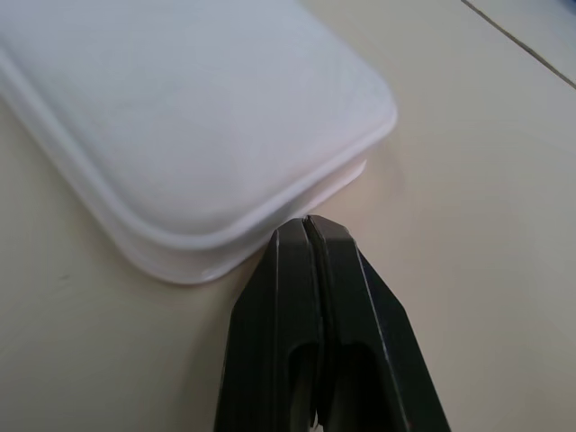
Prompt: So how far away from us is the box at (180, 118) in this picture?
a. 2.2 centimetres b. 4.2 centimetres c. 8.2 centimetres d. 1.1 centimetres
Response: c

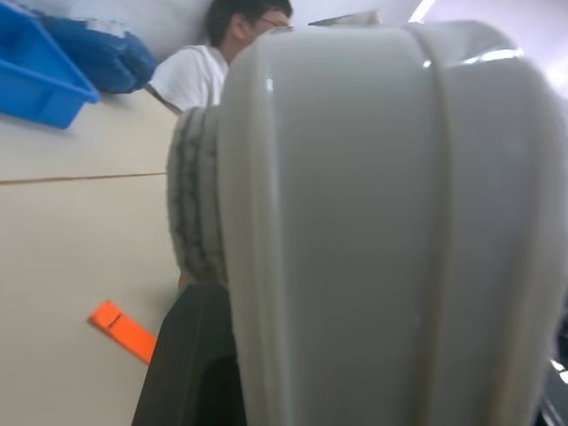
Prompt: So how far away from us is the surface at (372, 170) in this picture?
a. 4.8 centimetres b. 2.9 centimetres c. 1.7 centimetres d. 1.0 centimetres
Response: a

